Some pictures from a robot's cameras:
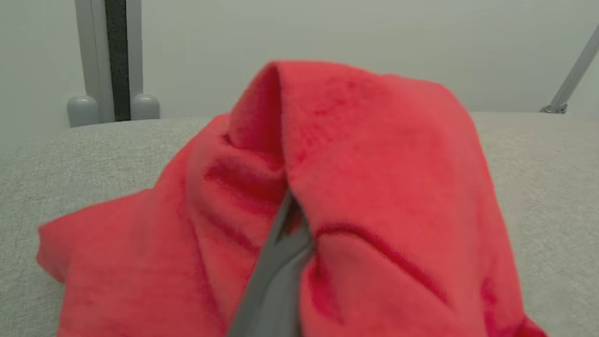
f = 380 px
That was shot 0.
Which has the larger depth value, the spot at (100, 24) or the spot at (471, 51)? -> spot at (471, 51)
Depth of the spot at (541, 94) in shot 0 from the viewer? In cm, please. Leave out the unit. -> 103.5
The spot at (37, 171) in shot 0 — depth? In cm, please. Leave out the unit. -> 26.4
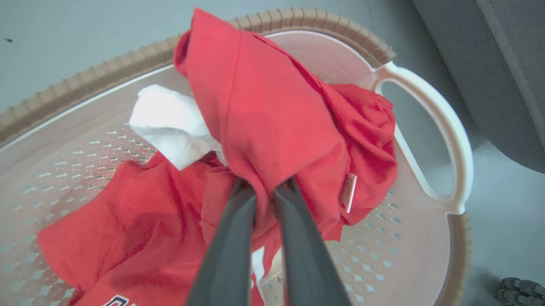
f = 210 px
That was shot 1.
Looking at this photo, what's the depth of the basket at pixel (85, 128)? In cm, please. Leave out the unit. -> 13.8
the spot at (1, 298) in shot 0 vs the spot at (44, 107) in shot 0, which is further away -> spot at (44, 107) in shot 0
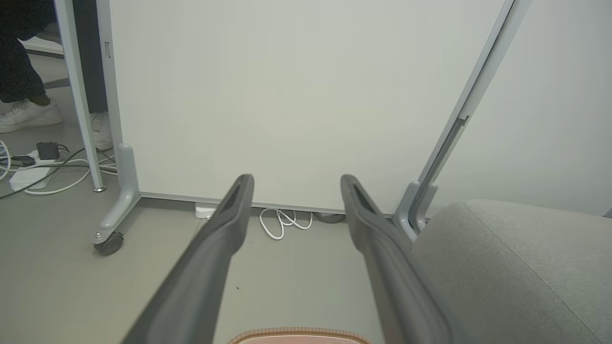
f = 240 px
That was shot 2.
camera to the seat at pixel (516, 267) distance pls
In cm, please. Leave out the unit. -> 42.2
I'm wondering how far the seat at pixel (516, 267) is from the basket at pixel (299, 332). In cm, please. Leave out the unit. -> 42.5
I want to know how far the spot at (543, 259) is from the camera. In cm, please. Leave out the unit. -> 41.2
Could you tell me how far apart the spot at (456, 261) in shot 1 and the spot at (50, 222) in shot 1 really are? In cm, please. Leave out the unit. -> 30.1
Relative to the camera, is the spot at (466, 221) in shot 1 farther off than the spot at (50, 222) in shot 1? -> nope
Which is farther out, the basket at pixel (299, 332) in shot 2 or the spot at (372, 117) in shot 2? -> spot at (372, 117) in shot 2
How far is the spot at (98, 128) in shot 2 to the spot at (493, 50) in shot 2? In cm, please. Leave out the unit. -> 157.9
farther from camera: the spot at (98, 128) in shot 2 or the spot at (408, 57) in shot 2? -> spot at (98, 128) in shot 2
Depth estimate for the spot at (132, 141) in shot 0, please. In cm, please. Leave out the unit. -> 30.5
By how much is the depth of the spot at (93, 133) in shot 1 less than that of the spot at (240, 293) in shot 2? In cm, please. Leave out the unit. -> 47.0
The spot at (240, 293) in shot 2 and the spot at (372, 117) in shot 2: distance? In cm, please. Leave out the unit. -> 62.7
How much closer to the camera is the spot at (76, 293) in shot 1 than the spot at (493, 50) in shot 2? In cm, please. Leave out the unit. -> 51.8
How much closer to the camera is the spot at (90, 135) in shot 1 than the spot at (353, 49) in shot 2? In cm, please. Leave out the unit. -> 47.3
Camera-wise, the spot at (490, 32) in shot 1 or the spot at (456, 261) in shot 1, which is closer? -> spot at (456, 261) in shot 1
